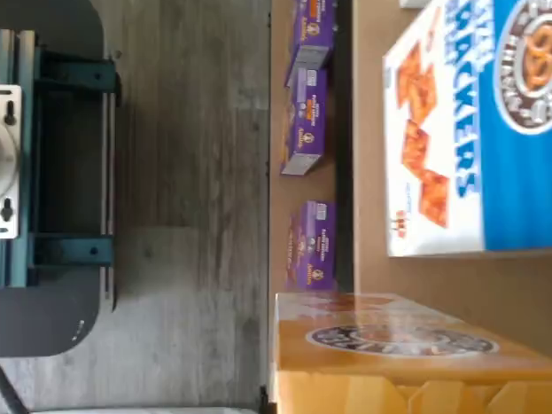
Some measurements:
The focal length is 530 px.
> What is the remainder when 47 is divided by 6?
The remainder is 5, because 6 times 7 is 42 and 47 minus 42 is 5.
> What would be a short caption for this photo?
Overhead view of boxes above a floor
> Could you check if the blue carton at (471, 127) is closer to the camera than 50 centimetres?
Yes.
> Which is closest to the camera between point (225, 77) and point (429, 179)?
Point (429, 179).
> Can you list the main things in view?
Cracker box, orange-yellow box, purple boxes, metal frame, floor
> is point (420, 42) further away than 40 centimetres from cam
No.
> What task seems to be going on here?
Possibly picking or sorting boxes
